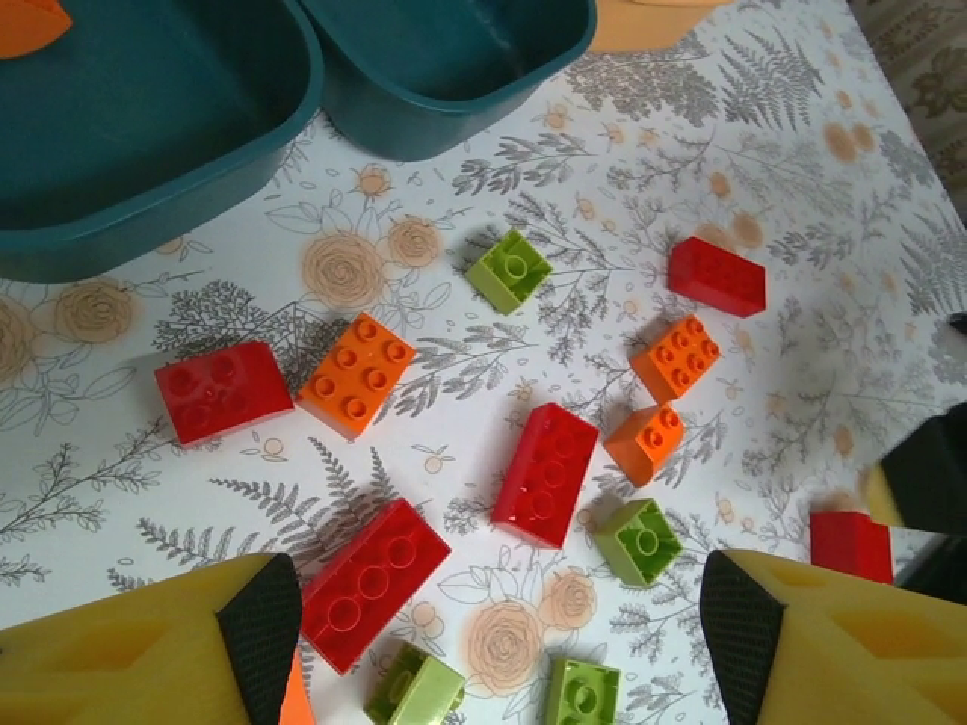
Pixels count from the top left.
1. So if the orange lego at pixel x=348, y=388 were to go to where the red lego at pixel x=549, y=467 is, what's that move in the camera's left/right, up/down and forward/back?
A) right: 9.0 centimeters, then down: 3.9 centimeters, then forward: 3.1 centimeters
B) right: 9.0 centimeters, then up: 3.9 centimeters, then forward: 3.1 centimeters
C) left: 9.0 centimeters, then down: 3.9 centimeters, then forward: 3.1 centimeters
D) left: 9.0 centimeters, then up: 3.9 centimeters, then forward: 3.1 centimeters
A
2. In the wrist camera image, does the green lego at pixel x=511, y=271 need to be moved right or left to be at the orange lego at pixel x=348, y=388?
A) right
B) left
B
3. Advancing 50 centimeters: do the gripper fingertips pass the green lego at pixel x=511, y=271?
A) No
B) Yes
B
